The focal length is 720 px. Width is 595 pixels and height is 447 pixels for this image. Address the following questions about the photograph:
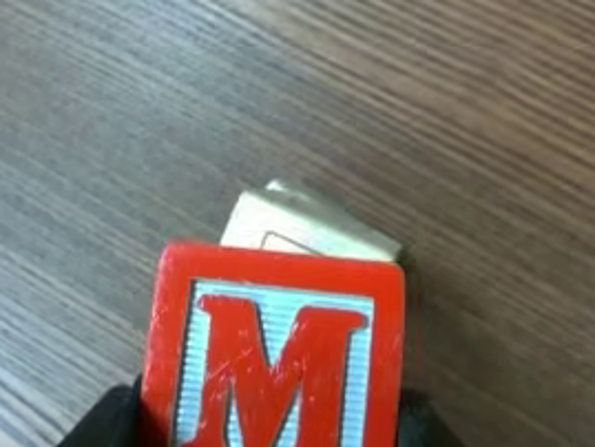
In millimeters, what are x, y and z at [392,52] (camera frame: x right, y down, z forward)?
(25, -45, 187)

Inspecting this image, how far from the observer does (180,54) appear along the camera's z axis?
0.20 m

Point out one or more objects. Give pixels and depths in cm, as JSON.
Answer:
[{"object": "pale wooden cube", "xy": [317, 226], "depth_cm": 13.3}]

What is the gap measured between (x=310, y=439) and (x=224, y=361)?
13mm

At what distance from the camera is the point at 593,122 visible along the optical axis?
7.04 inches

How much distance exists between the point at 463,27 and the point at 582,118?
0.04m

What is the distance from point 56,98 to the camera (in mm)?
205

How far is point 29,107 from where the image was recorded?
0.21 meters

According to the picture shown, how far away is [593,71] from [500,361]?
7.6cm

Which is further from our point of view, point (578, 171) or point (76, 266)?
point (76, 266)

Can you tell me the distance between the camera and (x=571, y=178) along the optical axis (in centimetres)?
18.0

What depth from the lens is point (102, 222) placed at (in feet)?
0.67

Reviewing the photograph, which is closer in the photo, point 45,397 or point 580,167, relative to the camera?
point 580,167

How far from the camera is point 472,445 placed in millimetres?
188

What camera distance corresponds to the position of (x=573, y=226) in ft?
0.59

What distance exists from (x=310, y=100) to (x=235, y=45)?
2.6cm

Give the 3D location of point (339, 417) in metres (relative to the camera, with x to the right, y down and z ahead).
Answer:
(0.005, 0.022, 0.086)

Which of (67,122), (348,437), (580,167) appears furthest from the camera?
(67,122)
